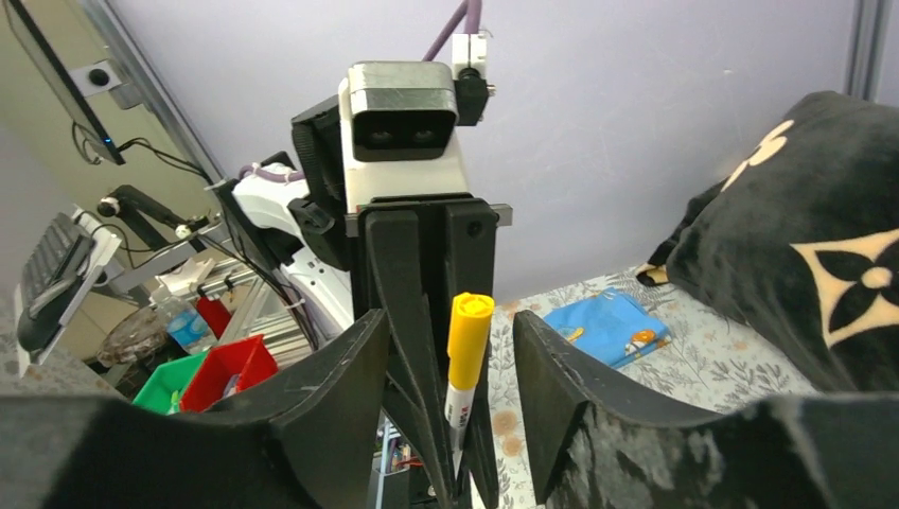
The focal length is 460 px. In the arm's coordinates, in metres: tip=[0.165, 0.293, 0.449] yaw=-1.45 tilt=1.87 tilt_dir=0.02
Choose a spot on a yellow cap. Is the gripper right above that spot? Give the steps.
Yellow cap: at (473, 306)
Going straight down, the gripper lands at: (471, 361)
Error right in the image ≈ 0.008 m
Error up in the image ≈ -0.006 m, ignoring height (the point only appears above the landing spot because of the viewpoint)
Image right, in the arm's axes = (cos(yaw), sin(yaw)) = (cos(-1.45), sin(-1.45)) = (0.121, -0.993)
Image up, in the arm's axes = (-sin(yaw), cos(yaw)) = (0.993, 0.121)
Move = error right × image right + error up × image up = 0.008 × (0.121, -0.993) + (-0.006) × (0.993, 0.121) = (-0.005, -0.009) m
Goal = tip + move = (0.165, 0.293) + (-0.005, -0.009) = (0.160, 0.284) m
Distance to move = √((-0.005)² + (-0.009)²) = 0.010 m
Lined up (within 0.02 m)? 0.010 < 0.02, so yes
